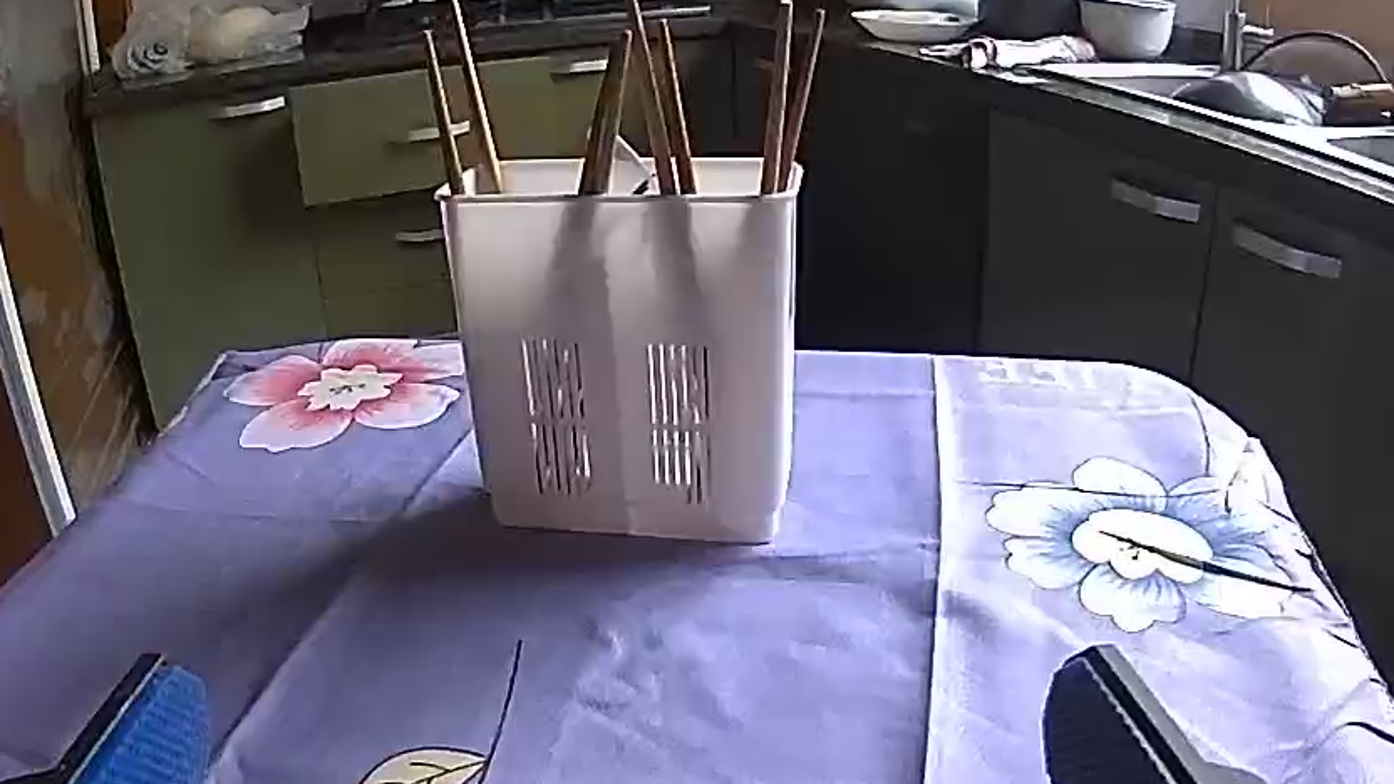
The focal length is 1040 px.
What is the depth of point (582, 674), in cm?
37.6
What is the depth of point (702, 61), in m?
1.976
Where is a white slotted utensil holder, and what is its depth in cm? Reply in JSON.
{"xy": [627, 361], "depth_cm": 41.9}
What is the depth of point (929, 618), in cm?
39.0
